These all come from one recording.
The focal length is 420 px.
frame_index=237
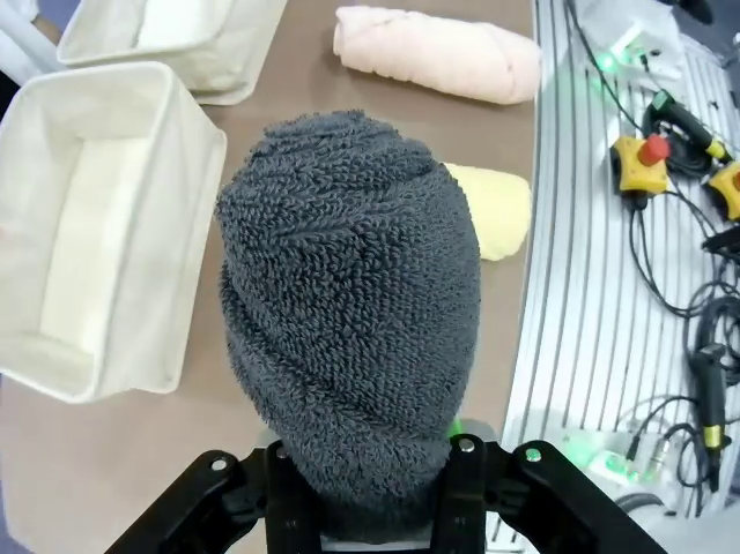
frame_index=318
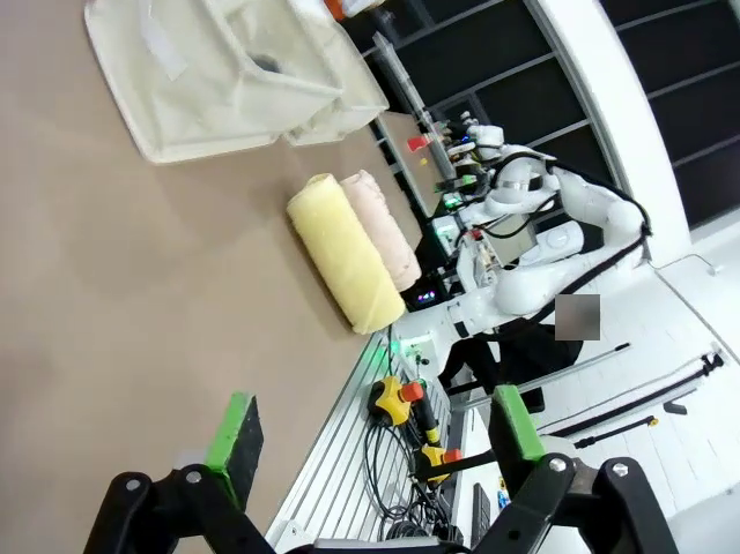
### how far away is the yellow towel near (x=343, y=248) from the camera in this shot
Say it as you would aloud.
Five hundred twenty-nine millimetres.

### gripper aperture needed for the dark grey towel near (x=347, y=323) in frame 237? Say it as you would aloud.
Fifty-eight millimetres.

